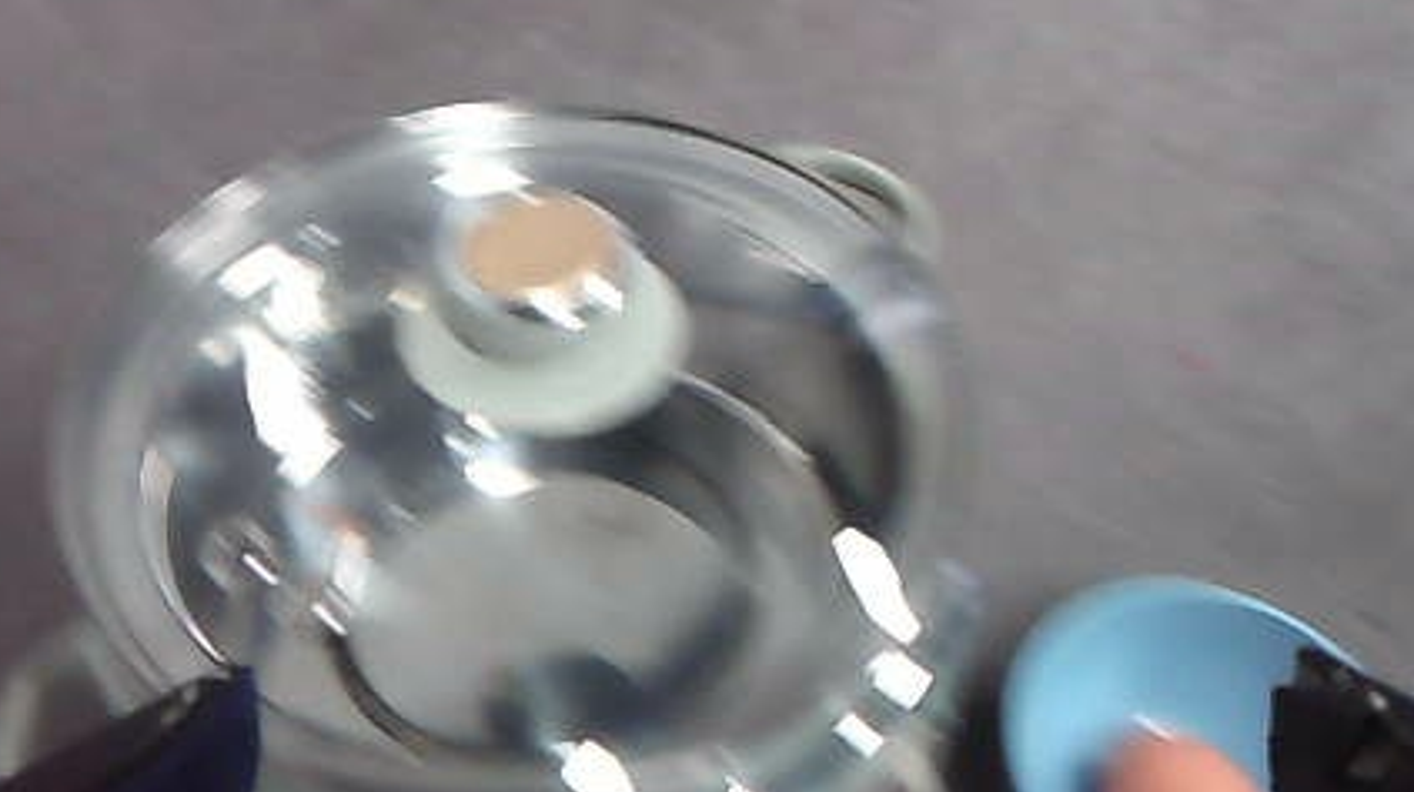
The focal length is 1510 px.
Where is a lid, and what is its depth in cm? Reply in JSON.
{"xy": [543, 583], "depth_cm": 49.9}
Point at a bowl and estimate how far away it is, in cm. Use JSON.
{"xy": [1154, 649], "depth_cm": 49.1}
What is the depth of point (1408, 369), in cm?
62.5
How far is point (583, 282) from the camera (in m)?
0.359
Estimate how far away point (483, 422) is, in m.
0.366
